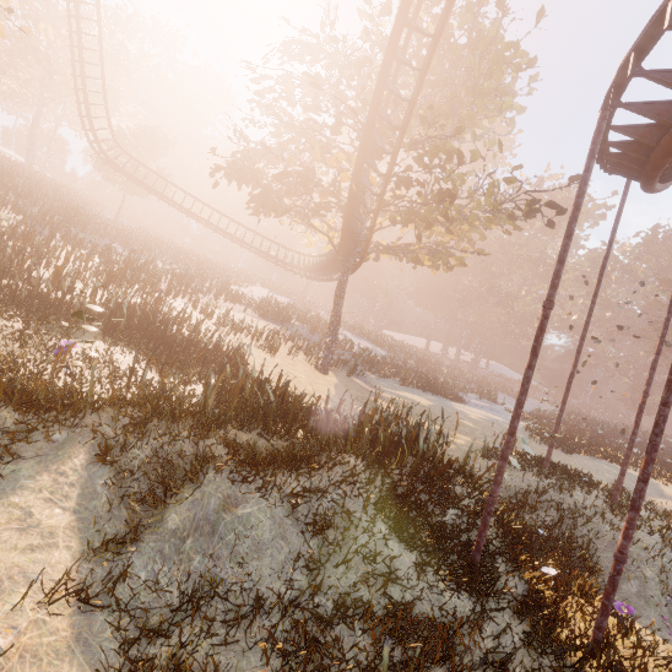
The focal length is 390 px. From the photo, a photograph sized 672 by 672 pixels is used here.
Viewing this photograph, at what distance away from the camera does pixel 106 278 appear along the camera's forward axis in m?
16.2

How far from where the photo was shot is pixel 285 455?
8.08 meters

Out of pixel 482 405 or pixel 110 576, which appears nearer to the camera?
pixel 110 576

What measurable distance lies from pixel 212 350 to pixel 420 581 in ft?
35.2

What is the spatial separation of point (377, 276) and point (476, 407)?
127ft

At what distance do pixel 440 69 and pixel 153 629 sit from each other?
23878mm

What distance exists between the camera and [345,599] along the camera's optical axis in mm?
6324

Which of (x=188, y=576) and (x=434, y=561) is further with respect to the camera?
(x=434, y=561)

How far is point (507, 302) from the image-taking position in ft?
181

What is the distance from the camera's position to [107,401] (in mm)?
7471

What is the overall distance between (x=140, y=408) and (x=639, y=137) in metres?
11.1

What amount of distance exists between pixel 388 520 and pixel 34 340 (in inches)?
399

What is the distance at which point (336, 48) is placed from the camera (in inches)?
693

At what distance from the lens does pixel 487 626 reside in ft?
23.2

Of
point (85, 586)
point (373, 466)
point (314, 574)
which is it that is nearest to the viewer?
point (85, 586)

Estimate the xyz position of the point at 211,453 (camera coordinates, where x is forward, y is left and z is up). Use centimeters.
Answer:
(694, 222, -206)

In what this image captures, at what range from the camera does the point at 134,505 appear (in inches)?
253

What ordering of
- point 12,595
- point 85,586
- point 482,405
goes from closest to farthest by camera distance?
point 12,595 < point 85,586 < point 482,405

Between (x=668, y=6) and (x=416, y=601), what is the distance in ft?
30.5

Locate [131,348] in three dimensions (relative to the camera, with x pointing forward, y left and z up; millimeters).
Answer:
(12179, 6503, -387)

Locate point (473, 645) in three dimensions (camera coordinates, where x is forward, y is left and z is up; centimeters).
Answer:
(661, -220, -496)

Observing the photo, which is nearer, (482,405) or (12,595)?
(12,595)

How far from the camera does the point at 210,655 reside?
16.1 feet
